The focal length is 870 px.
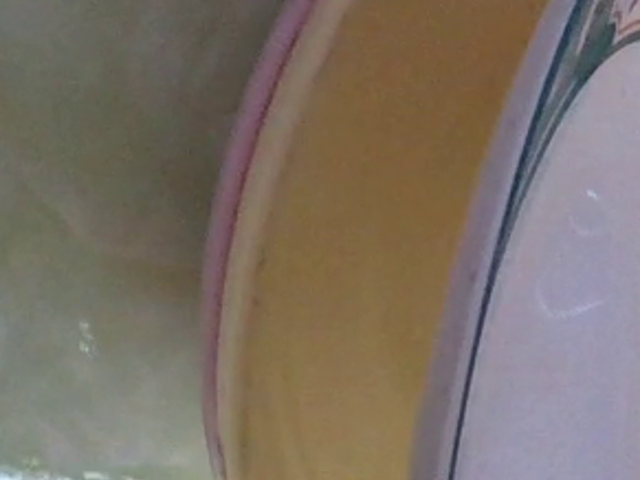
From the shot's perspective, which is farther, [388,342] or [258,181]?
[388,342]

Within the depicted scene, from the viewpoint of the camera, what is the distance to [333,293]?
0.143m

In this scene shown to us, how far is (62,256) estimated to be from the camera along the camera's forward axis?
13.7cm

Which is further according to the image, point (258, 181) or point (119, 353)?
point (119, 353)

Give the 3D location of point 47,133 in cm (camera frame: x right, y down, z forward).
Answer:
(-4.0, -1.6, 13.0)

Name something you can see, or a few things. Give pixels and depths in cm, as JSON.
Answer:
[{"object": "orange plate", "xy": [355, 230], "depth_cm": 14.3}, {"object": "green-rimmed plate", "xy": [627, 320], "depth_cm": 17.4}]

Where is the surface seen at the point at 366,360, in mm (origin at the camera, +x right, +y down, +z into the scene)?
(8, 21, 153)

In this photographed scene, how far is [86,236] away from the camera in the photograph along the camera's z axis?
137 millimetres

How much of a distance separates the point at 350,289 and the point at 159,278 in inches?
1.24

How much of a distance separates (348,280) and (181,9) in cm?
5.0

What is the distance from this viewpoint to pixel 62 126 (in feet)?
0.429

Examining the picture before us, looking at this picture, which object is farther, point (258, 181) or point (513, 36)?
point (513, 36)

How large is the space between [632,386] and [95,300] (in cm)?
11.2

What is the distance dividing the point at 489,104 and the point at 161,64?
0.057 metres

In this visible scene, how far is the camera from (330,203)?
13.8cm

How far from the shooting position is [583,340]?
16.7cm

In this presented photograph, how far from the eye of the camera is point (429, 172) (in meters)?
0.151

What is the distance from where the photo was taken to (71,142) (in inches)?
5.20
